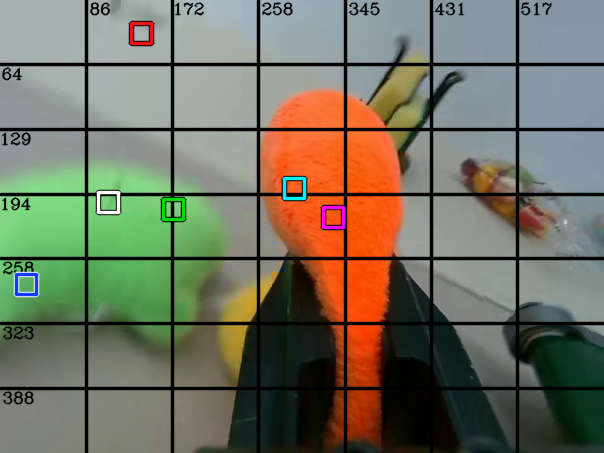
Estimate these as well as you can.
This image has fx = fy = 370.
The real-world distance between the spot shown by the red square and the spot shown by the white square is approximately 39.0 centimetres.
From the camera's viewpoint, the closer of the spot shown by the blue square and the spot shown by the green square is the spot shown by the blue square.
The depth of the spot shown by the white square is 14.1 centimetres.
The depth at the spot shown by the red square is 43.9 centimetres.
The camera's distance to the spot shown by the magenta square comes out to 7.0 centimetres.
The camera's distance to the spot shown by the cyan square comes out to 7.3 centimetres.
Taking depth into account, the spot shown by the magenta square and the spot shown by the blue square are 12.0 centimetres apart.
